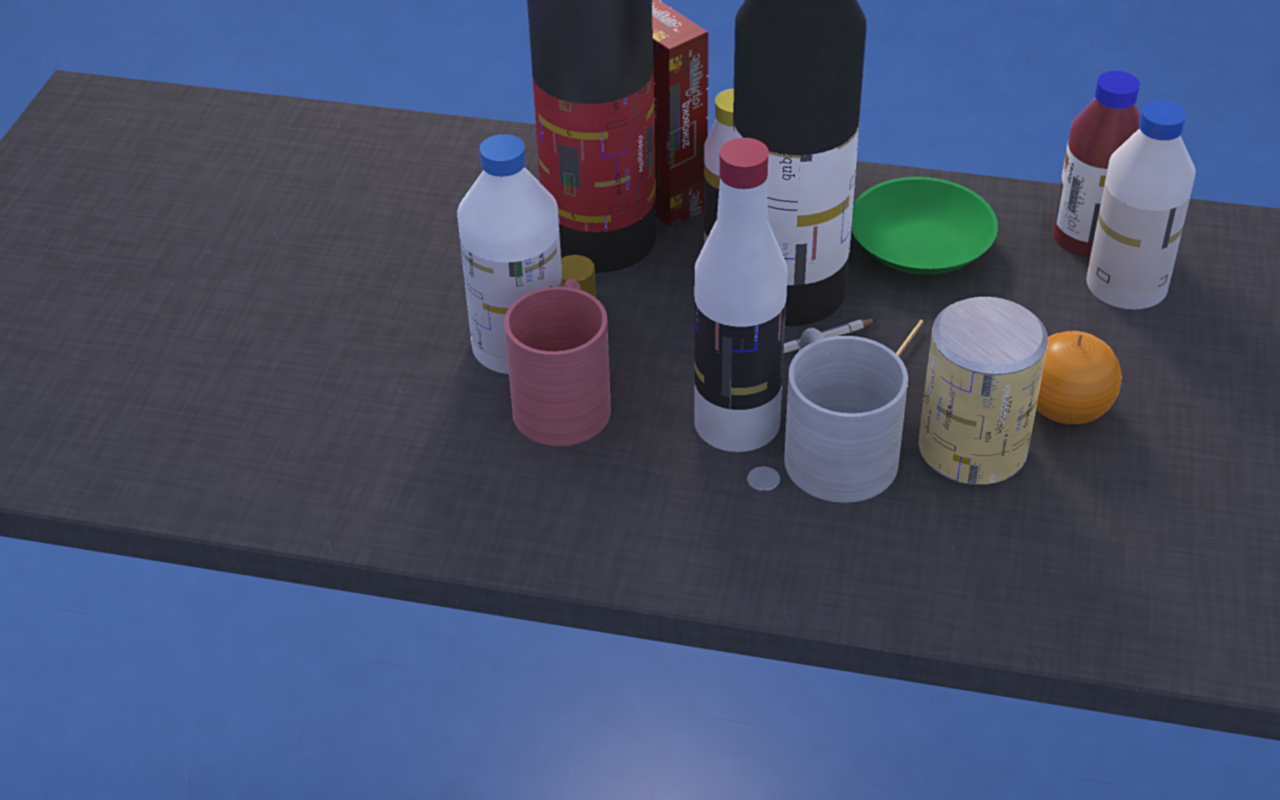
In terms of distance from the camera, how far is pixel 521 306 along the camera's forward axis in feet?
4.104

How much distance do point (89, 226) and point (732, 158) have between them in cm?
59.8

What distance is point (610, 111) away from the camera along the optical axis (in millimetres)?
1300

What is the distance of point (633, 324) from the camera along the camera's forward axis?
1.357 meters

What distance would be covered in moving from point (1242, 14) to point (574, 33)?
1814mm

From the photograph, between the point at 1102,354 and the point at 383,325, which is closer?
the point at 1102,354

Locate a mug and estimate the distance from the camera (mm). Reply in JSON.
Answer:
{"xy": [558, 380], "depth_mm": 1224}

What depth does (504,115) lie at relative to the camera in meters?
2.607

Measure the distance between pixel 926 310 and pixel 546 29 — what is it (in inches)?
13.79

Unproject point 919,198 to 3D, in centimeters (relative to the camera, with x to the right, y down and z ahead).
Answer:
(21.9, -15.8, 143.7)

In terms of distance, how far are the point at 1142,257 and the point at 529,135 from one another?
515 mm

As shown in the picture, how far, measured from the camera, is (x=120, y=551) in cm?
123.6

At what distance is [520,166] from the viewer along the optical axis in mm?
1224

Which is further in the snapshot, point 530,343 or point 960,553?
point 530,343

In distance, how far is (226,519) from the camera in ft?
4.011

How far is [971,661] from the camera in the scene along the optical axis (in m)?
1.126

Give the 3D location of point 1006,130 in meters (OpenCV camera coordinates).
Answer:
(0.512, -0.377, 2.559)

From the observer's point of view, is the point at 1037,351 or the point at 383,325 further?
the point at 383,325
